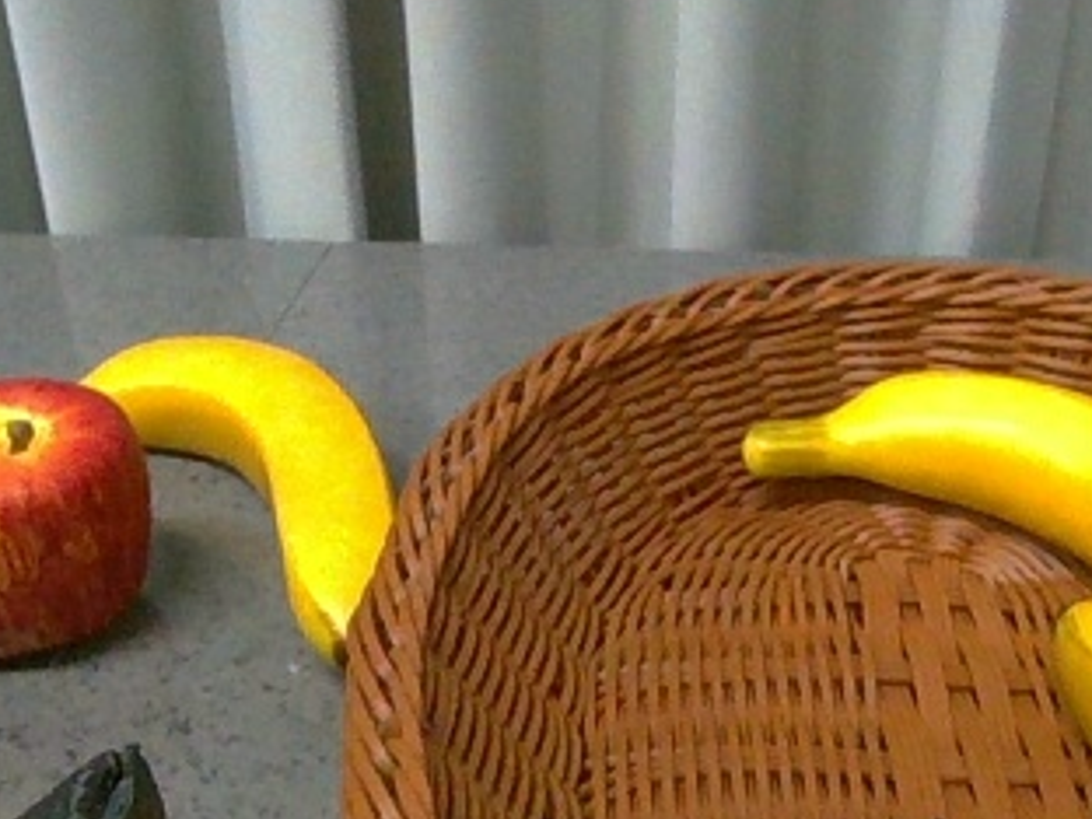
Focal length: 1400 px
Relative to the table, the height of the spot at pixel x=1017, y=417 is 1.9 inches.
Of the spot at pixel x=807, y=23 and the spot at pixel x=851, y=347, the spot at pixel x=807, y=23 is higher.
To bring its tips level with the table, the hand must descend 6.3 inches.
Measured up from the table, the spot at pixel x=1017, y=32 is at 3.8 inches.
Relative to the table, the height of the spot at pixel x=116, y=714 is 0.0 inches.
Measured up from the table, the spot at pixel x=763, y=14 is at 3.9 inches.
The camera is 9.0 inches above the table.
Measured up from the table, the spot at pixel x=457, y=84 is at 2.7 inches.
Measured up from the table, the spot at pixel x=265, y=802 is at 0.0 inches.
